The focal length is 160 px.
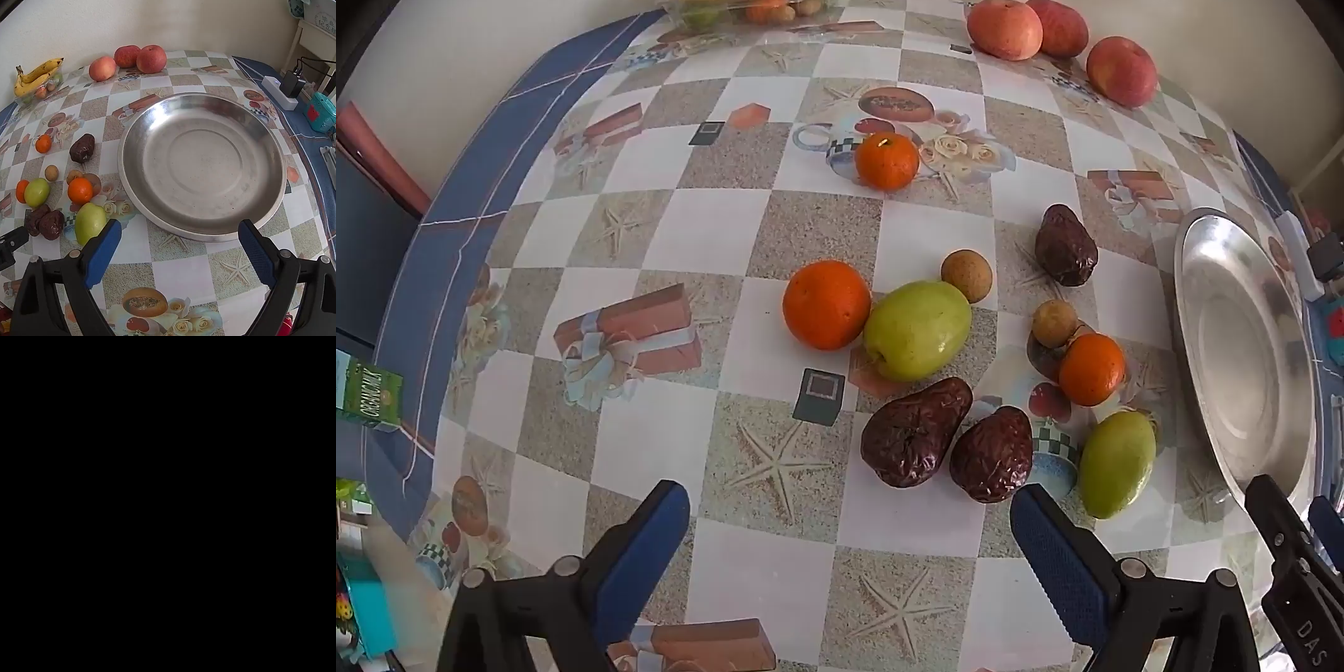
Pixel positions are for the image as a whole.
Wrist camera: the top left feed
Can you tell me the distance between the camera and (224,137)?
245mm

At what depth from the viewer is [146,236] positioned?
17.6 centimetres

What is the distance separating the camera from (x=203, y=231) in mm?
154

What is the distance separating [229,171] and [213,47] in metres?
0.472

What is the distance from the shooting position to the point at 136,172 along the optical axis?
0.203 meters

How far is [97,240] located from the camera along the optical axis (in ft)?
0.264

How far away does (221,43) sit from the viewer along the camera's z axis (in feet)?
1.314

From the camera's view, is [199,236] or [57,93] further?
[57,93]

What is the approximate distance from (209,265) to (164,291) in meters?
0.062

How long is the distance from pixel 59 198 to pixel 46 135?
0.134 metres

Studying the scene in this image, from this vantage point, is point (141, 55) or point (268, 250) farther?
point (141, 55)

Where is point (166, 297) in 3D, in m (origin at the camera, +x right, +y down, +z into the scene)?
(-0.004, 0.145, 0.136)

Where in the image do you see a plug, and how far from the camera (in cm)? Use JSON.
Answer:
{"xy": [283, 90], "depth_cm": 28.4}

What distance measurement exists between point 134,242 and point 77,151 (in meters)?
0.148

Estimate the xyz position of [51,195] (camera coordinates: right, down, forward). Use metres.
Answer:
(-0.189, 0.041, 0.202)

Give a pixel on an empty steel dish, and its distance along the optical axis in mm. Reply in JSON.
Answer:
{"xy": [202, 168], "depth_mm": 219}

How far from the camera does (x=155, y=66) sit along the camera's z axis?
0.322 metres

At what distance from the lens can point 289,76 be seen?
0.243m

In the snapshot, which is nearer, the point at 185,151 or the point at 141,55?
the point at 185,151
